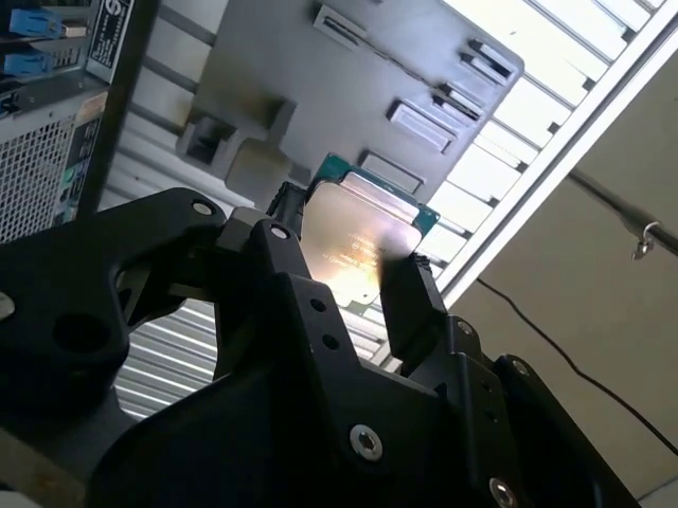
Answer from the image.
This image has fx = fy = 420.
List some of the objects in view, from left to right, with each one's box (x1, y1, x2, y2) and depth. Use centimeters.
- metal computer server: [0, 0, 130, 243]; 26.8 cm
- dark metal rod: [569, 167, 678, 256]; 52.5 cm

